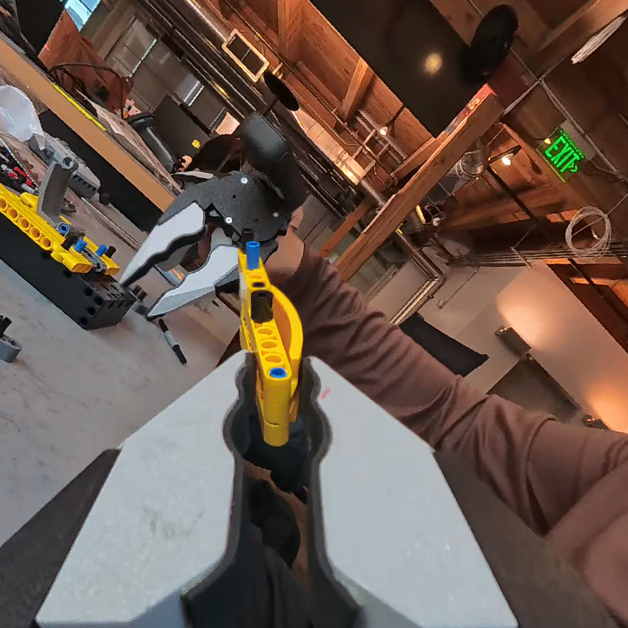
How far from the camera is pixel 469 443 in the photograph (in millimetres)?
468

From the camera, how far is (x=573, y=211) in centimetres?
507.3

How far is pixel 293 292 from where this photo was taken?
0.497 meters

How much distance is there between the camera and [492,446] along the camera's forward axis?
0.455 metres

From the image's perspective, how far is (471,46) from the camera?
4.048m

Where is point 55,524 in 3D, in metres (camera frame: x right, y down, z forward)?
(-0.043, 0.036, 0.070)

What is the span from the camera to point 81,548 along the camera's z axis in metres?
0.066

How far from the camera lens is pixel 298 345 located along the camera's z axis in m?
0.138

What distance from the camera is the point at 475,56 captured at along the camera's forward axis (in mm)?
4051

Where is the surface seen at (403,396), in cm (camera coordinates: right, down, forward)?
(9.5, 9.5, 50.1)

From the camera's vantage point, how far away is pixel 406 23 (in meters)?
4.163
